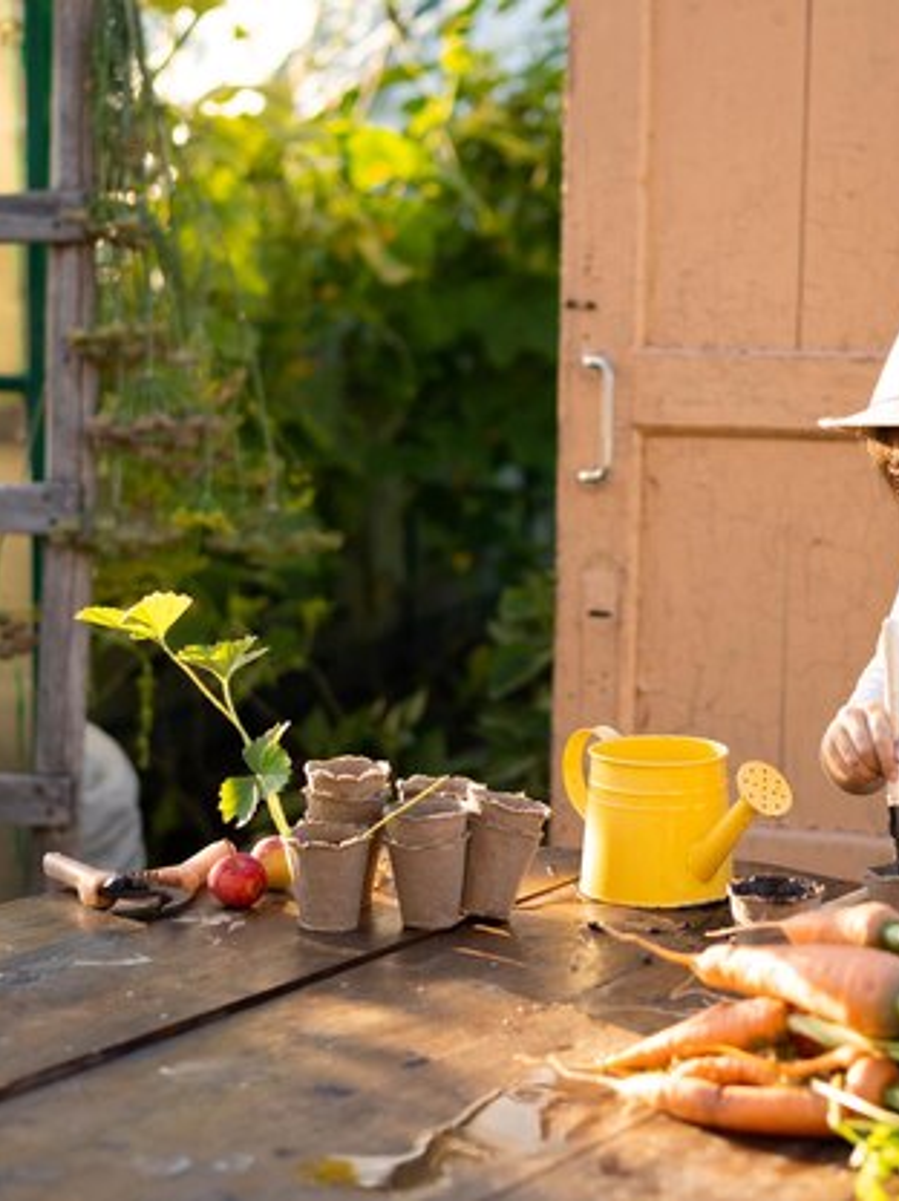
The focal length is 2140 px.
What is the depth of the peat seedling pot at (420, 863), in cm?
237.7
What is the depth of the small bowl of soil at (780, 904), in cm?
235.5
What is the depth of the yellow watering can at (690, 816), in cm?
250.6
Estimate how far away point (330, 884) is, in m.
2.371
